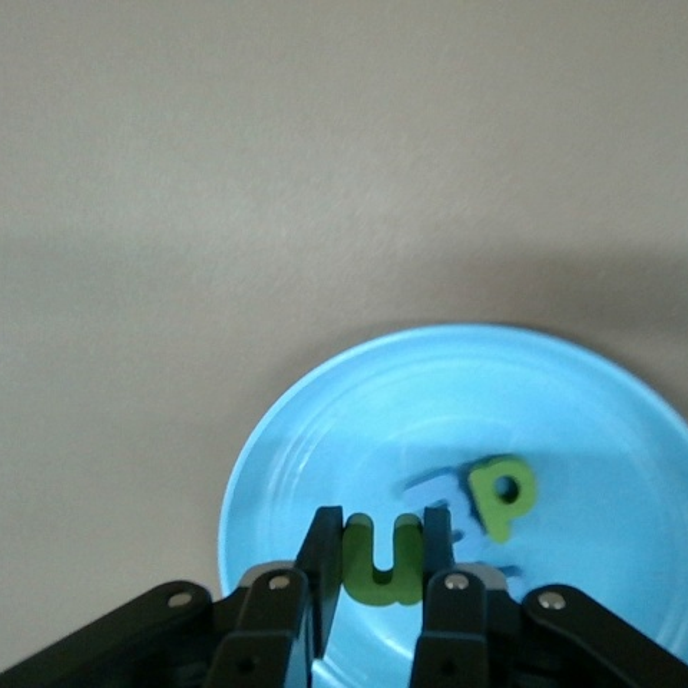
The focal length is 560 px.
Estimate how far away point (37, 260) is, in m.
0.242
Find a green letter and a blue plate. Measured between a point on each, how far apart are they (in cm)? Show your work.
Green letter: pixel (502, 483), depth ~ 22.0 cm
Blue plate: pixel (632, 522), depth ~ 21.5 cm
Offset in the image plane ~ 5.2 cm
Depth offset = 22.0 - 21.5 = 0.5 cm
Straight-line distance = sqrt(offset in the image plane**2 + depth offset**2) = sqrt(5.2**2 + 0.5**2) = 5.2 cm
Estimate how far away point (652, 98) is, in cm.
19.8
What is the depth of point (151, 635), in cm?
9.9
